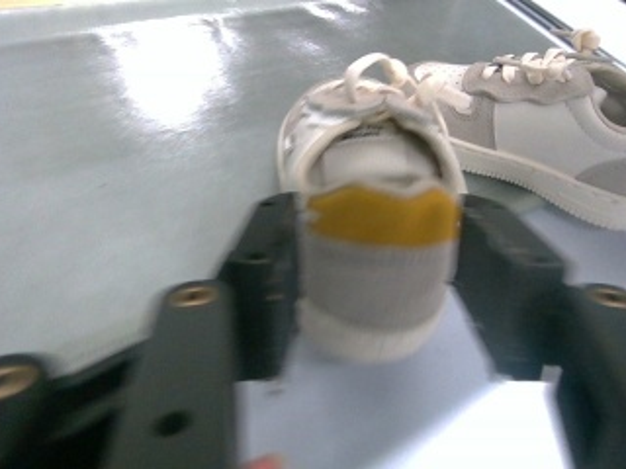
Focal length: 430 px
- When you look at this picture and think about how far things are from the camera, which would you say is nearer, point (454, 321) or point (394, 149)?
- point (394, 149)
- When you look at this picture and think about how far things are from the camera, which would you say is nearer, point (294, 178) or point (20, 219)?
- point (294, 178)
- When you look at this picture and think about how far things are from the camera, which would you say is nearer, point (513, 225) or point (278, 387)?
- point (513, 225)
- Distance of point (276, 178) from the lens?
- 224 millimeters
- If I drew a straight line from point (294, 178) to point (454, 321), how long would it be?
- 102 millimeters
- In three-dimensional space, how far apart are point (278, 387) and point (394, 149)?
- 98 millimeters
